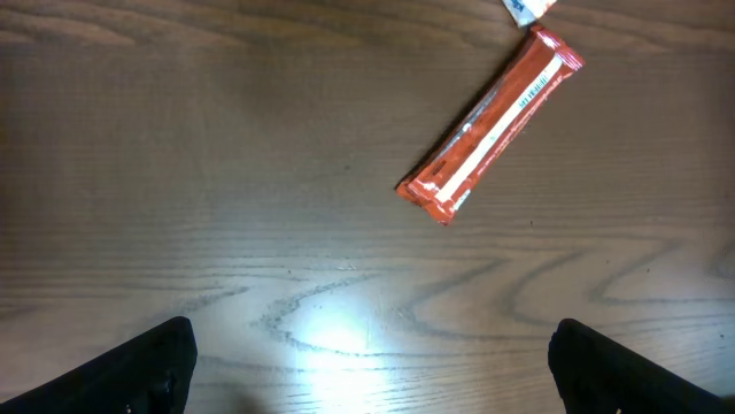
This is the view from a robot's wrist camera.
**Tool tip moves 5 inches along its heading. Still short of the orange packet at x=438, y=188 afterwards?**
yes

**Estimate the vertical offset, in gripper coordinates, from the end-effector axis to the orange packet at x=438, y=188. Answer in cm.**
4.4 centimeters down

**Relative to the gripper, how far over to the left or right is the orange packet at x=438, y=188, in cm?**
5.4 centimeters to the right

